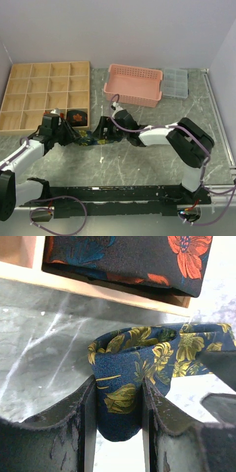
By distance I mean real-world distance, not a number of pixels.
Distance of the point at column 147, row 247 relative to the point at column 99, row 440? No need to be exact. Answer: ~19 centimetres
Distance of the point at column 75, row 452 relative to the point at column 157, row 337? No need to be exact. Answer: ~10 centimetres
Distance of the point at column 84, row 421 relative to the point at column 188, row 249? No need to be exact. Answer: ~10 centimetres
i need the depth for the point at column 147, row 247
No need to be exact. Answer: ~9 centimetres
